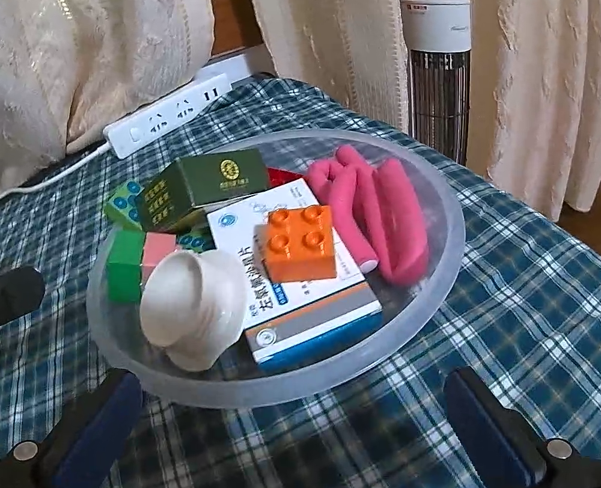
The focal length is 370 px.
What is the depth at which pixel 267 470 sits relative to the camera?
136 millimetres

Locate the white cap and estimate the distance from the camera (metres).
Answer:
(193, 301), 0.166 metres

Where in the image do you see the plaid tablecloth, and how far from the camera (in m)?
(533,298), 0.170 m

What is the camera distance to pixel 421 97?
0.56m

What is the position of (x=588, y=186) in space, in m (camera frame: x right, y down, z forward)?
(1.053, -0.225, 1.045)

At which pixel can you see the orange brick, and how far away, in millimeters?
[300, 242], 173 millimeters

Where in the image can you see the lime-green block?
(122, 203)

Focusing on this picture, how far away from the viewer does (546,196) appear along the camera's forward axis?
1.06 m

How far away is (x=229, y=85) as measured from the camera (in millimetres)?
484

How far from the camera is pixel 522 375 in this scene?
0.14 meters

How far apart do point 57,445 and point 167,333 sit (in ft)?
0.34

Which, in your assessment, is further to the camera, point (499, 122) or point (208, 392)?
point (499, 122)

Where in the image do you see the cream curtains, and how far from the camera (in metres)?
[22,21], 0.308 metres

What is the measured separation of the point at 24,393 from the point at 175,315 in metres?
0.14

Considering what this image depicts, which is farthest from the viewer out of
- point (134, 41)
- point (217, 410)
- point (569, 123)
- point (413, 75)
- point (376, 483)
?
point (569, 123)

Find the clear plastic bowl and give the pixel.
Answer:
[437, 262]

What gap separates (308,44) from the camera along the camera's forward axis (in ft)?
1.77

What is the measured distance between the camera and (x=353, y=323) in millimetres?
165

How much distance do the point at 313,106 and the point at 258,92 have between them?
10.8 centimetres

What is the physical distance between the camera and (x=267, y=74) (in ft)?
1.90

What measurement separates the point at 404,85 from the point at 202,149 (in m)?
0.32

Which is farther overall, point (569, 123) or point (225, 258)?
point (569, 123)

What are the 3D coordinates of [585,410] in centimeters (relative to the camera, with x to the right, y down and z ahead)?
(12.9, 7.2, 11.8)
